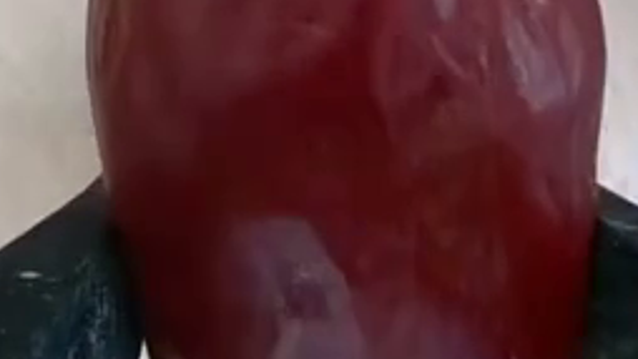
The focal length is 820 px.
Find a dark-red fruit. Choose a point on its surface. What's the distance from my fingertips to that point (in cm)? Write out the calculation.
Where the fingertips would meet: at (359, 209), depth ≈ 10.9 cm
Dark-red fruit: at (340, 139), depth ≈ 7.7 cm
Forward = object depth − fingertip depth = 7.7 − 10.9 = -3.2 cm
Right of the fingertips ≈ -0.5 cm
Down from the fingertips ≈ -1.2 cm
Distance = √(forward² + right² + down²) = √((-3.2)² + (-0.5)² + (-1.2)²) = 3.5 cm
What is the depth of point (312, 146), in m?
0.077
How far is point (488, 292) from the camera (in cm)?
8.1
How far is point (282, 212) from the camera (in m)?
0.079
